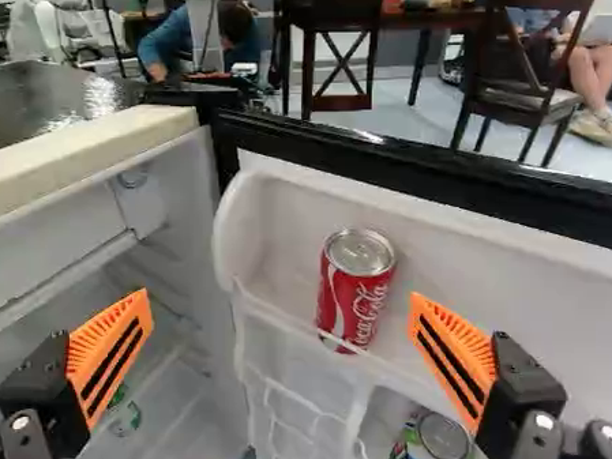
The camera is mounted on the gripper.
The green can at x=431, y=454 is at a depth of 313 mm.
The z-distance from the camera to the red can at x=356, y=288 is 240 mm.
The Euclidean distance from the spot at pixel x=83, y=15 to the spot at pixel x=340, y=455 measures 2587 mm.
